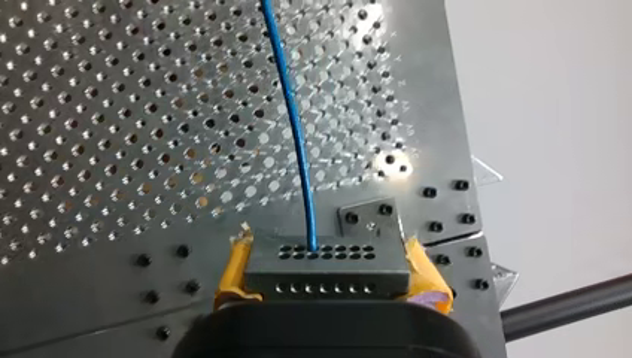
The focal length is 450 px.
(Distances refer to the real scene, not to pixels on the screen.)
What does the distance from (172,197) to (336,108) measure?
15.1 centimetres

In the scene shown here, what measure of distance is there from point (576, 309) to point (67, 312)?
0.46 metres

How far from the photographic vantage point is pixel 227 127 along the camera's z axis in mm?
360

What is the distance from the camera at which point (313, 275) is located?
10.9 cm

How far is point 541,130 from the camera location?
1.388 ft

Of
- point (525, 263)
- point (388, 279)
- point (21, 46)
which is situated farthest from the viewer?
point (525, 263)

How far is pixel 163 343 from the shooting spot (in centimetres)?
36.3

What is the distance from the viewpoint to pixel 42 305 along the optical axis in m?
0.35

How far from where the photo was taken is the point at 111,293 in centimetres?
35.5

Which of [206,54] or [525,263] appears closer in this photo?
[206,54]

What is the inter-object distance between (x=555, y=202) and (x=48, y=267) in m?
0.45

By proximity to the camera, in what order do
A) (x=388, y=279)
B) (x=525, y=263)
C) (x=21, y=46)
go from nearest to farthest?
(x=388, y=279) < (x=21, y=46) < (x=525, y=263)

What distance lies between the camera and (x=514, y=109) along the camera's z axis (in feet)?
1.36

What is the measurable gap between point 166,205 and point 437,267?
0.770 feet

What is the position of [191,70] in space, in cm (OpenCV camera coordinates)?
(-9.9, -9.5, 35.3)

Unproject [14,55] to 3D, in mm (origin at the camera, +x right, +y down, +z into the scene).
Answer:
(-226, -101, 334)

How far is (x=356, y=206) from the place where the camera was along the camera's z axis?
14.76 inches

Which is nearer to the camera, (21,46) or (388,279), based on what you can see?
(388,279)

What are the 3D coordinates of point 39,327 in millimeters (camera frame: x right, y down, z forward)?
(-216, 105, 349)

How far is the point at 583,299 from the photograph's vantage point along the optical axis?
0.45 meters

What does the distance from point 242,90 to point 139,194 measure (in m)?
0.12

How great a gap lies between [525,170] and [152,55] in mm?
341

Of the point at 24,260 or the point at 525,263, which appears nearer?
the point at 24,260
